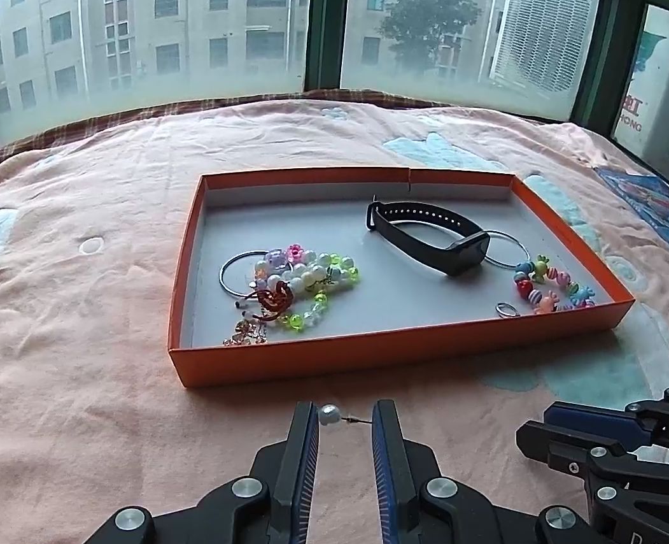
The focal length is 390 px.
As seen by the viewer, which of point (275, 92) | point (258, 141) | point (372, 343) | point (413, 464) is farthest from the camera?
point (275, 92)

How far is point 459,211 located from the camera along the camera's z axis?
0.344m

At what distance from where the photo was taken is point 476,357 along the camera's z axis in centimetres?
21.2

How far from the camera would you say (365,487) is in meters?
0.151

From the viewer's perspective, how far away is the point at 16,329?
0.672ft

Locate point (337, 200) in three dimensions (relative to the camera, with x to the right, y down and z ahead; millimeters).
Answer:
(3, -63, 341)

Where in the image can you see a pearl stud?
(329, 415)

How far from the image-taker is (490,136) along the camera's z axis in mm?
546

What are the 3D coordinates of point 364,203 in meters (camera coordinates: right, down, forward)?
(0.026, -0.060, 0.340)

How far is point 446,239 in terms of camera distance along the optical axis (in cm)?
30.5

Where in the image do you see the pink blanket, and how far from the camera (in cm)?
[60,409], 16.4 cm

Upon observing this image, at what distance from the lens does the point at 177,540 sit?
59mm

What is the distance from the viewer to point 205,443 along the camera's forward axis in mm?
162

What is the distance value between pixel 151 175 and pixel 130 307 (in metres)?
0.207

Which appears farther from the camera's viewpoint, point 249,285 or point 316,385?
point 249,285

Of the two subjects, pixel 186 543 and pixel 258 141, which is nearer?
pixel 186 543

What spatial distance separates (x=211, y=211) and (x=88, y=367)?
171 millimetres

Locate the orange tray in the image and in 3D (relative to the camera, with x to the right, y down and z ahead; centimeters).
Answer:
(398,355), at (3.3, 4.3, 19.7)

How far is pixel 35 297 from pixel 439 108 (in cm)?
62.5

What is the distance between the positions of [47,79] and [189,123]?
29.0cm
